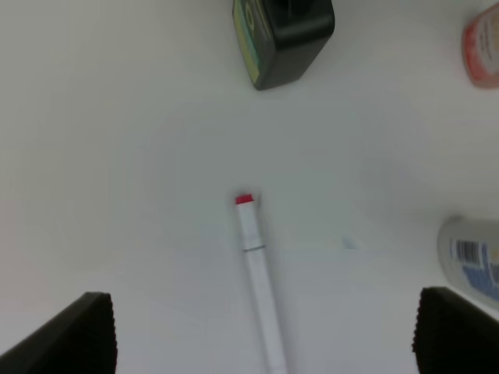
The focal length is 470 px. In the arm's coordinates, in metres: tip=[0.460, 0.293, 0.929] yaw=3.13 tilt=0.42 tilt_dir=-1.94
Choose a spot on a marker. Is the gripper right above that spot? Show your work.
Marker: at (257, 273)
Going straight down, the gripper lands at: (210, 228)
Error right in the picture ≈ 0.033 m
Error up in the picture ≈ -0.033 m
Picture right, in the arm's axes = (cos(yaw), sin(yaw)) = (cos(3.13), sin(3.13)) = (-1.000, 0.012)
Picture up, in the arm's axes = (-sin(yaw), cos(yaw)) = (-0.012, -1.000)
Move = error right * picture right + error up * picture up = 0.033 * (-1.000, 0.012) + (-0.033) * (-0.012, -1.000) = (-0.033, 0.033) m
Goal = tip + move = (0.460, 0.293) + (-0.033, 0.033) = (0.427, 0.326) m
Length of the move = sqrt((-0.033)^2 + 0.033^2) = 0.047 m
Lined up (within 0.02 m)? 0.047 >= 0.02, so no
